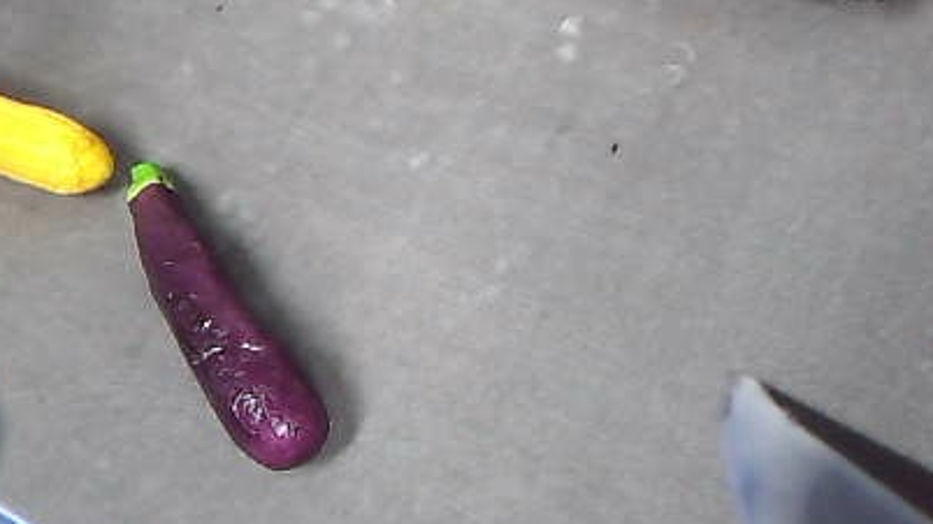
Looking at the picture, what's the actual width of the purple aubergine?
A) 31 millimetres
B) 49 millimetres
A

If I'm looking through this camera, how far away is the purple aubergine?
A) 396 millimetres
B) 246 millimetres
A

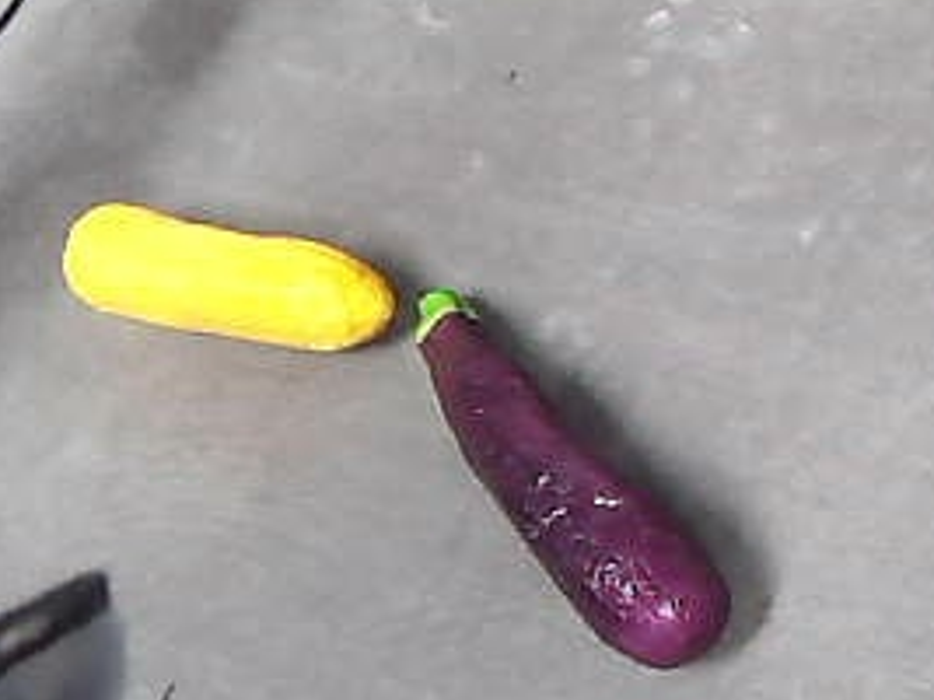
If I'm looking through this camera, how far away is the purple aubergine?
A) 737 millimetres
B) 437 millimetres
B

